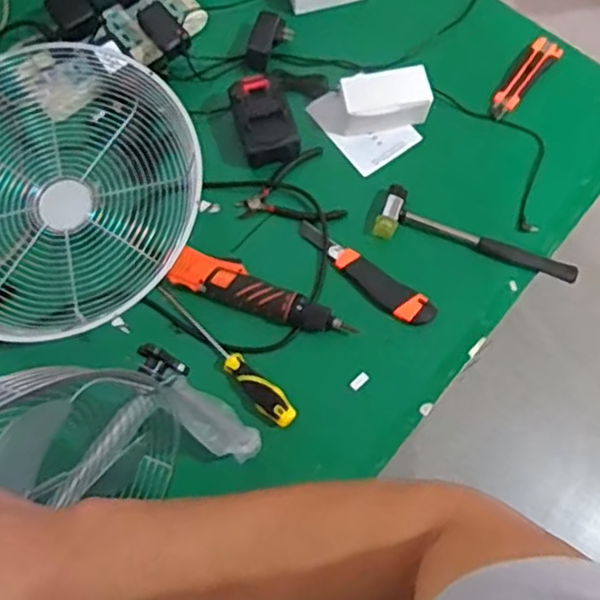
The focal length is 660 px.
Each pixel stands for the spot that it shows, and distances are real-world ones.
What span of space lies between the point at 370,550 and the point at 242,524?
74 mm

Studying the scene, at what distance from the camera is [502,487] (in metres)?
1.44

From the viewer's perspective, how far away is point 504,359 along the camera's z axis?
4.865 feet

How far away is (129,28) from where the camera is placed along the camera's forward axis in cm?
95.8

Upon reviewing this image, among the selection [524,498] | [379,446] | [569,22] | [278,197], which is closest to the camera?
[379,446]

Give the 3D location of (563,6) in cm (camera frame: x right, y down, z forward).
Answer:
(74.0, -82.2, 184.2)

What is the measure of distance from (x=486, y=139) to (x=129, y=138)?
0.50m

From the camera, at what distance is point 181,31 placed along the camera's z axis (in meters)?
0.92

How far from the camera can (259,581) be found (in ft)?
1.20

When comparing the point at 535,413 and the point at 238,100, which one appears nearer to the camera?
the point at 238,100

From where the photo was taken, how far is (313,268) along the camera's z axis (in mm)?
880

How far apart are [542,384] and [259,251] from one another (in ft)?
2.79

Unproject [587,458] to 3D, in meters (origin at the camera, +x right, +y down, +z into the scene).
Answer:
(0.632, 0.348, 1.441)

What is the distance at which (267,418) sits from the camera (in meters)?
0.79

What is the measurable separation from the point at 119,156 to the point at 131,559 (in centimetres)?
65.9

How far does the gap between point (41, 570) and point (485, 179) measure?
0.74 m

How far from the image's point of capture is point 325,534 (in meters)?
0.37

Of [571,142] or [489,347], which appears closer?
[571,142]

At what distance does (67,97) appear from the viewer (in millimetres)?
932

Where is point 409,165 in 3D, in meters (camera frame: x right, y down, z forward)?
(0.150, -0.184, 0.906)

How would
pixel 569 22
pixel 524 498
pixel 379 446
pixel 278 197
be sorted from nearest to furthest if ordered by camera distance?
1. pixel 379 446
2. pixel 278 197
3. pixel 524 498
4. pixel 569 22

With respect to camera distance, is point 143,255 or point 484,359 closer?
point 143,255

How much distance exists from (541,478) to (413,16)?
38.59 inches
